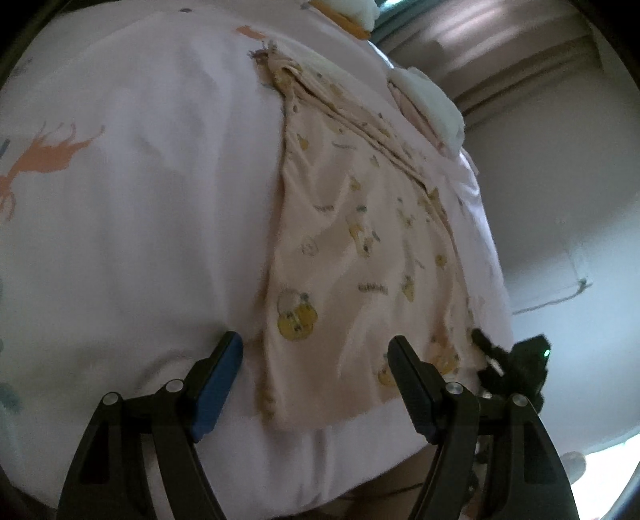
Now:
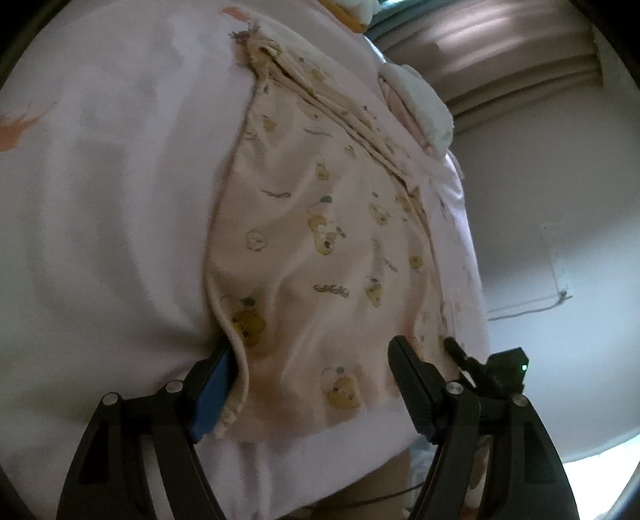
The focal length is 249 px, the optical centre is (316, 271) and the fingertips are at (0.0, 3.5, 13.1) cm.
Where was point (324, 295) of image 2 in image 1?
[367, 293]
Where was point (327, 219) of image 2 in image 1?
[364, 226]
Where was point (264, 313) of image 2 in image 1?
[316, 309]
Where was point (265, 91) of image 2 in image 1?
[295, 111]
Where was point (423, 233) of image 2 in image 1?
[445, 232]
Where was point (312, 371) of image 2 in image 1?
[363, 358]
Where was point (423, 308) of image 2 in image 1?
[450, 302]
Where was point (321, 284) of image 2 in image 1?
[364, 283]
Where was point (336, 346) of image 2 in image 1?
[381, 337]
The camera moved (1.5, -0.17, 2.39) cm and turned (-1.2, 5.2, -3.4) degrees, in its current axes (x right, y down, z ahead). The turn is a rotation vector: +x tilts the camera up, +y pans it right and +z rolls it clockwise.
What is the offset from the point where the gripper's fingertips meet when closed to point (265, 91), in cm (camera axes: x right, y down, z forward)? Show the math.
Match in image 1: (295, 111)
Lens distortion: too large to triangulate
Depth ≈ 17.7 cm
Right of the camera ≈ -4.6 cm
Down from the camera ≈ -16.2 cm
From the fingertips = (right, down, depth) − fingertips = (-4.6, -16.2, 17.7) − (0.0, 3.5, 13.1) = (-4.6, -19.7, 4.6) cm
If I closed now, would that point be between the fingertips? no
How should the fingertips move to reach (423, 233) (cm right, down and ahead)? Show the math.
Match in image 1: (445, 232)
Lens distortion: too large to triangulate
Depth ≈ 32.5 cm
Right of the camera ≈ 15.0 cm
Down from the camera ≈ -5.4 cm
From the fingertips = (right, down, depth) − fingertips = (15.0, -5.4, 32.5) − (0.0, 3.5, 13.1) = (15.0, -8.9, 19.4) cm
If I closed now, would that point be between the fingertips? no
